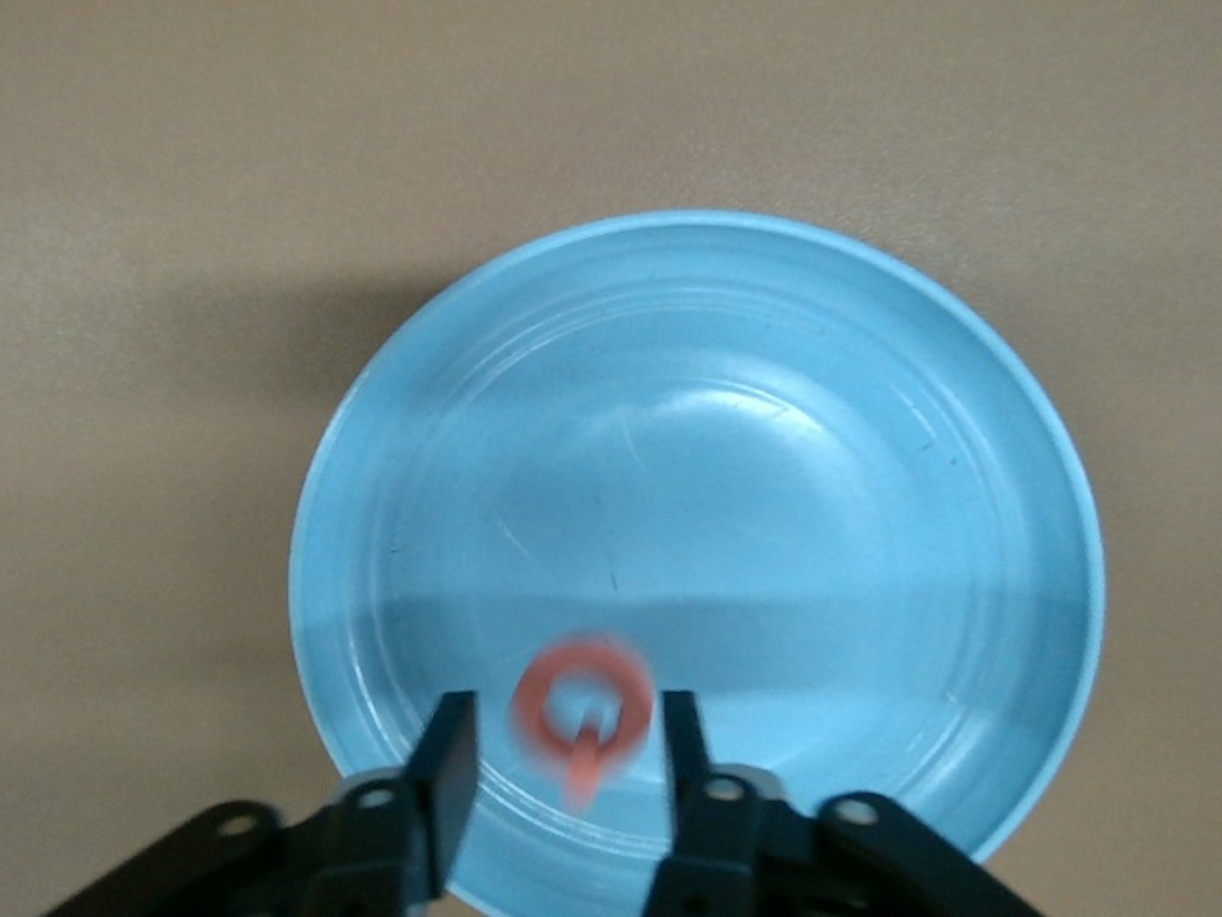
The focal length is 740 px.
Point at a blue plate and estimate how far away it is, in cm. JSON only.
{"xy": [764, 384], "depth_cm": 18.6}
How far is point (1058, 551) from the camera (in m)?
0.18
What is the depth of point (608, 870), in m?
0.21
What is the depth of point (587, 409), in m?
0.19
